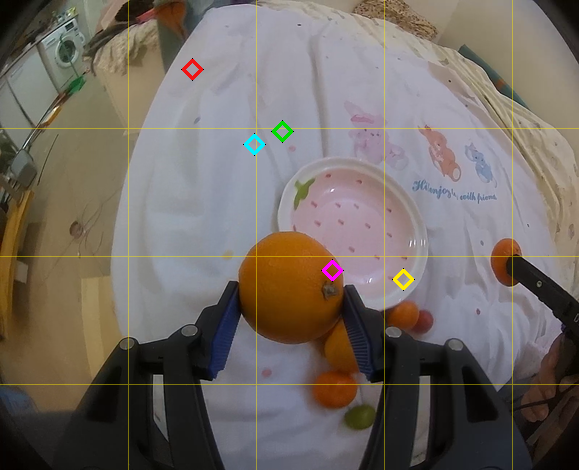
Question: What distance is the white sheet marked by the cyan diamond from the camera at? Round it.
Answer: 11 inches.

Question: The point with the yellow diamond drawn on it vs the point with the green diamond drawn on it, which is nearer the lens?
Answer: The point with the yellow diamond drawn on it.

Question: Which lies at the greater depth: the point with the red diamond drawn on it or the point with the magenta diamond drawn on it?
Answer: The point with the red diamond drawn on it.

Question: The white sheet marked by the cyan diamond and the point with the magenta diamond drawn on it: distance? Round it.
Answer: 9 inches.

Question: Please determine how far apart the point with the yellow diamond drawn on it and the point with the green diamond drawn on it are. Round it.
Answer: 10 inches.

